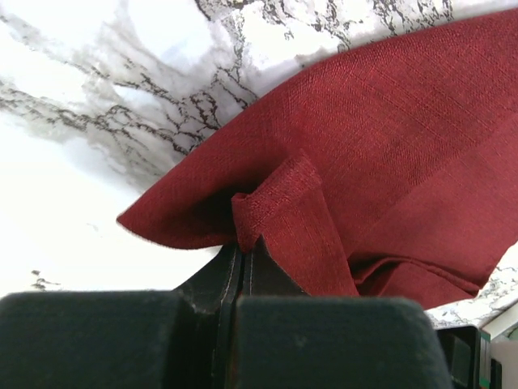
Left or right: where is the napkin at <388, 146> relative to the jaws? Right.
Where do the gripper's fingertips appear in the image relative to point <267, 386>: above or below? Above.
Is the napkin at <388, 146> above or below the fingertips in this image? Above.
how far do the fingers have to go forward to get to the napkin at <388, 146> 4.3 centimetres.
